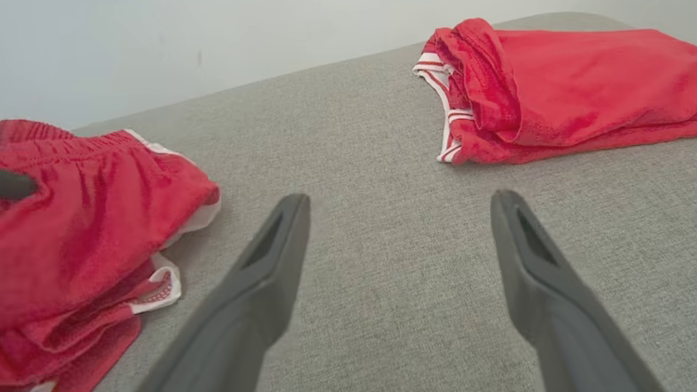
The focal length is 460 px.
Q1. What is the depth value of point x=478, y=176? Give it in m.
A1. About 0.260 m from the camera.

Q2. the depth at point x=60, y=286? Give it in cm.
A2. I'd estimate 21.6 cm.

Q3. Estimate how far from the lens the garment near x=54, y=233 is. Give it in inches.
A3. Approximately 8.6 in.

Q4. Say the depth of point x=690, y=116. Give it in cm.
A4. Looks like 23.9 cm.

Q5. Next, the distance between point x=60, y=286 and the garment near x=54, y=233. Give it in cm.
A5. Looks like 2.4 cm.

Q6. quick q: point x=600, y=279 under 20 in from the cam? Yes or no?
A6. yes

